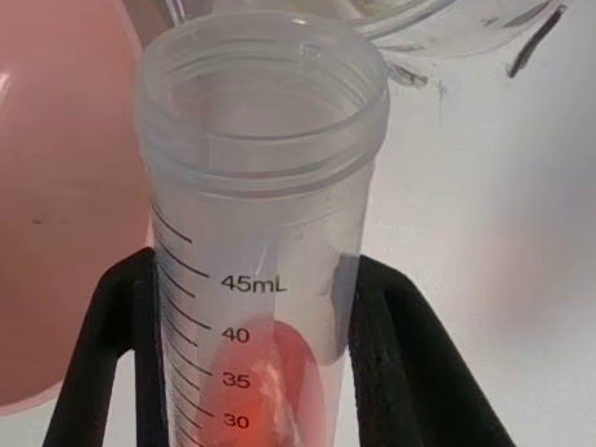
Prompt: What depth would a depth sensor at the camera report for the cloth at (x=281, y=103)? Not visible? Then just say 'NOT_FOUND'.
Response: NOT_FOUND

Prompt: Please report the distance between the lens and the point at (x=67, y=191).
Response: I'd say 28.9 centimetres.

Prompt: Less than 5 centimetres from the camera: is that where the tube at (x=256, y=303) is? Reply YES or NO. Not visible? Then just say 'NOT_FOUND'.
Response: NO

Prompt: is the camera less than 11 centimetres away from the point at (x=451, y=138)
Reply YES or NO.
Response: NO

